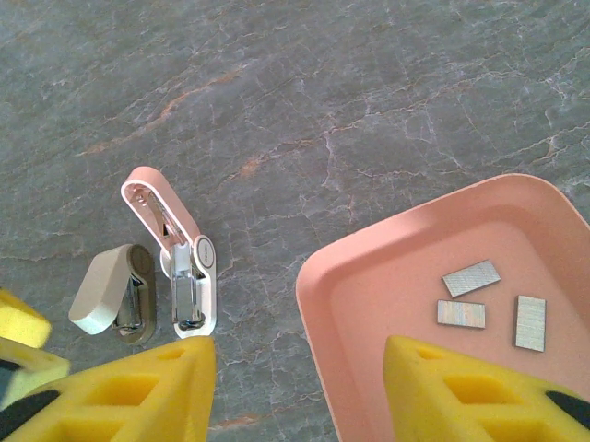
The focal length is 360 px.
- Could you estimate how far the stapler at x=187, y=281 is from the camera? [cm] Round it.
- 23 cm.
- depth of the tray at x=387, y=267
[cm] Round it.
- 21 cm.
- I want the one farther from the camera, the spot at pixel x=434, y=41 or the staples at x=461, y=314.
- The spot at pixel x=434, y=41.
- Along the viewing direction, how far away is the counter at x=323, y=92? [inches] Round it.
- 11 in.
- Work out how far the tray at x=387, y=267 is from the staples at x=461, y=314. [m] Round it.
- 0.05 m.
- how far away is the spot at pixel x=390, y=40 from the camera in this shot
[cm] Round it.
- 28 cm.
